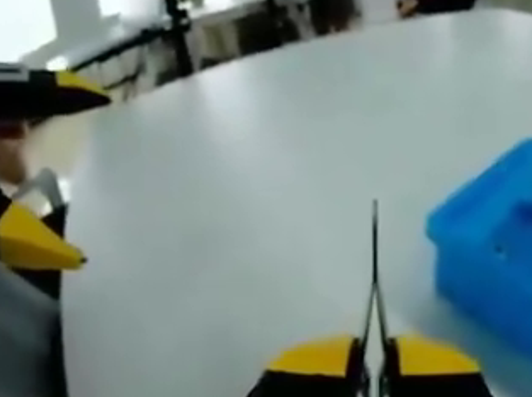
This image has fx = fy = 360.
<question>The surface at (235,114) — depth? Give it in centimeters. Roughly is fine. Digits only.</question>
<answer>46</answer>
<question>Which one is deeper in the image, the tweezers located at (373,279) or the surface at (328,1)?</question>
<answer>surface at (328,1)</answer>
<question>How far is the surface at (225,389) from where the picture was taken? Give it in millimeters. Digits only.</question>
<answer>177</answer>
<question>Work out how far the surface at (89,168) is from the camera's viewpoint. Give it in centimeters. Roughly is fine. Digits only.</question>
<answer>44</answer>
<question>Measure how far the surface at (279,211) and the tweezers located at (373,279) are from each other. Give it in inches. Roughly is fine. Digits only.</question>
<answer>4</answer>
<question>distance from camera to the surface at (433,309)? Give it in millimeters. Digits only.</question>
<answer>181</answer>
